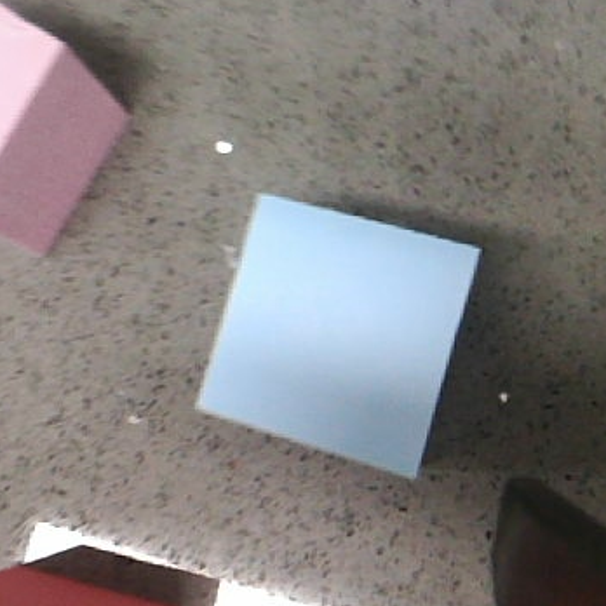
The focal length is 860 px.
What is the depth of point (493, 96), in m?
0.280
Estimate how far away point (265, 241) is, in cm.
22.5
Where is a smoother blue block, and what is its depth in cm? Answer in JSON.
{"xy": [343, 310], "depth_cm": 21.8}
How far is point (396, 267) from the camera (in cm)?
21.7
